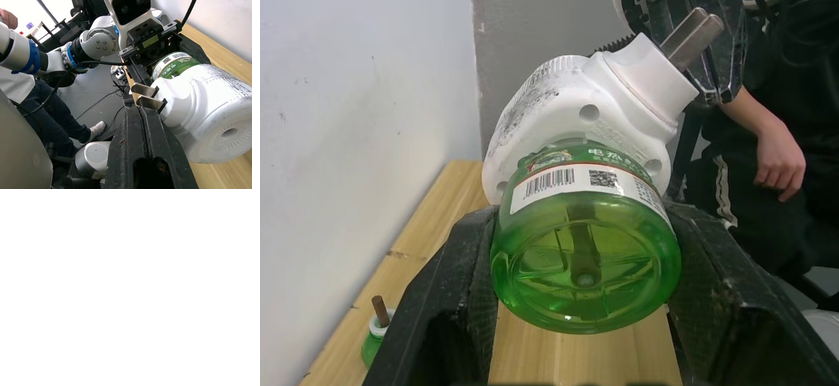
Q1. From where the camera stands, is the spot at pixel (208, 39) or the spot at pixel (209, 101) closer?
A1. The spot at pixel (209, 101)

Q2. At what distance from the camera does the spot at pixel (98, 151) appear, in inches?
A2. Approximately 15.4 inches

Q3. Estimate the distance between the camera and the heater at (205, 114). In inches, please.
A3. Approximately 3.2 inches

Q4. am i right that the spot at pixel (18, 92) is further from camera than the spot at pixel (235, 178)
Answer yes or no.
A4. Yes

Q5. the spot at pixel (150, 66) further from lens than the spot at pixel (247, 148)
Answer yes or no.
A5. Yes

